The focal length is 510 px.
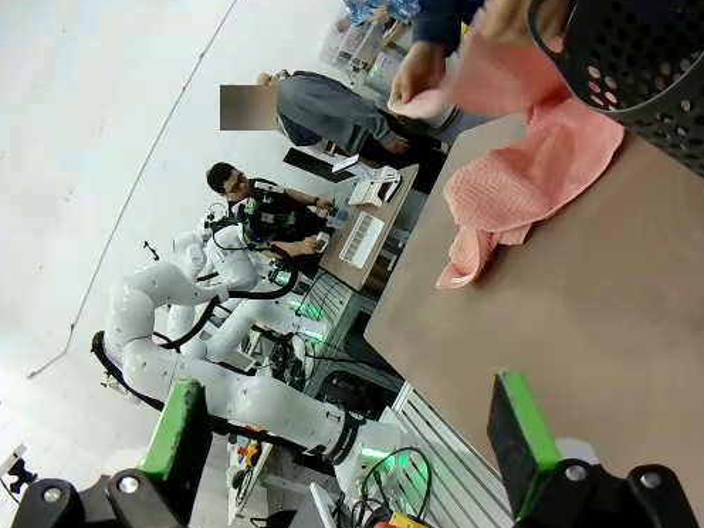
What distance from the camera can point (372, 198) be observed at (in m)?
2.416

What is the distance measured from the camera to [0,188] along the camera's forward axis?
135.64 inches

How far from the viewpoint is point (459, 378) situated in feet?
2.591

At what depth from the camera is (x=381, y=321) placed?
4.072 ft

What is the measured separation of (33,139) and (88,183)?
23.91 inches

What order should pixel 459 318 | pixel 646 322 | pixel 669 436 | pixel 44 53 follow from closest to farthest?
1. pixel 669 436
2. pixel 646 322
3. pixel 459 318
4. pixel 44 53

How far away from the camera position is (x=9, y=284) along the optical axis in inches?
142.10

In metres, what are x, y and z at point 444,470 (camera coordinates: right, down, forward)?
(0.182, 0.400, 0.932)

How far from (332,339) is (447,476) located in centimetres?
134.1

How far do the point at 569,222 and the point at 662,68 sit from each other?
28.2 cm

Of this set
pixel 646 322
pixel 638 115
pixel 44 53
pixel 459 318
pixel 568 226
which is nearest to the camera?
pixel 638 115

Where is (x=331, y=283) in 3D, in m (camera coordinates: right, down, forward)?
(-0.105, 0.099, 2.631)

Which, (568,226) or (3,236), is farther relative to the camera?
(3,236)

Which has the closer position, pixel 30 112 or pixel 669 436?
pixel 669 436

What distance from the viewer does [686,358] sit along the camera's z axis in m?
0.408

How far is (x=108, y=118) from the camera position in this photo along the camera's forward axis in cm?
360.5

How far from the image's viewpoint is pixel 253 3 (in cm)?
372.6

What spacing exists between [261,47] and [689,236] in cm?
390.7

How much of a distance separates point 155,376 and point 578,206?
2.988ft

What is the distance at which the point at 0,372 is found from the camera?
10.912 ft

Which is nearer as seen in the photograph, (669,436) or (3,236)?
(669,436)

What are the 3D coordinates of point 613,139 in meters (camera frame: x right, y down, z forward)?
(0.375, -0.174, 0.653)

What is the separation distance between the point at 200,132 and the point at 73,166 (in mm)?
1077
